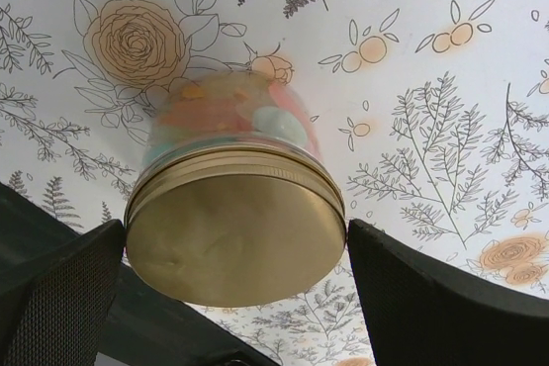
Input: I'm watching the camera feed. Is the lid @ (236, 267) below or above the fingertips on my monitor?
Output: below
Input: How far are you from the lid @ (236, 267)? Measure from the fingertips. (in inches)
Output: 0.6 inches
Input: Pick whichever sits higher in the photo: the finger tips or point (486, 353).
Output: the finger tips
